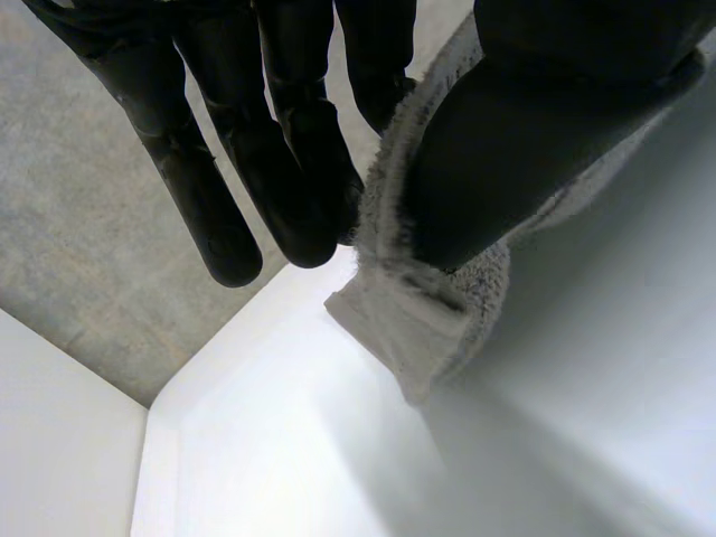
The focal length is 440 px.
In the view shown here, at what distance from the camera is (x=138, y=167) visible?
58.5cm

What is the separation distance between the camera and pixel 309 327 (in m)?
0.467

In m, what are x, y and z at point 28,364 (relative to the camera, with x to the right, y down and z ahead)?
(-0.385, 0.107, 0.506)

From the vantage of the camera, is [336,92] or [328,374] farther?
[336,92]

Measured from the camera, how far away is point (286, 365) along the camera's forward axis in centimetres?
43.7

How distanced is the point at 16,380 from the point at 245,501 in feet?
1.057

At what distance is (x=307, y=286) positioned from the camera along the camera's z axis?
1.827 feet

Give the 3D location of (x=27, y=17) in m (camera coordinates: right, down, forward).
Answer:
(-0.390, -0.300, 0.513)

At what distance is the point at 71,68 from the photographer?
1.764 ft

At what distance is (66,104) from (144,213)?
0.157 meters

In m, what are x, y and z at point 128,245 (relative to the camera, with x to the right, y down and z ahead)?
(-0.318, -0.037, 0.601)

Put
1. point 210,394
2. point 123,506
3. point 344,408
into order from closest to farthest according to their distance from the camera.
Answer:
point 344,408, point 123,506, point 210,394

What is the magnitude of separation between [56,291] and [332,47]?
0.516 meters

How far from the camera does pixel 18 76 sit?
1.710 ft

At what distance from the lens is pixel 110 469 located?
0.468 m

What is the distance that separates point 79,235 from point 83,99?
174 millimetres

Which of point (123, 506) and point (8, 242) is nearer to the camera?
point (123, 506)

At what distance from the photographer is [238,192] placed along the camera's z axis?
636 millimetres

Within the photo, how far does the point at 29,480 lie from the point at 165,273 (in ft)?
0.998

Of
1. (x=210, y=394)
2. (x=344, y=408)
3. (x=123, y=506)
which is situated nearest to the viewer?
(x=344, y=408)

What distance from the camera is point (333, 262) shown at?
551mm

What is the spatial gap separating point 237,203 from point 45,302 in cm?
28.6

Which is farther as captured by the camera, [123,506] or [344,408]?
[123,506]
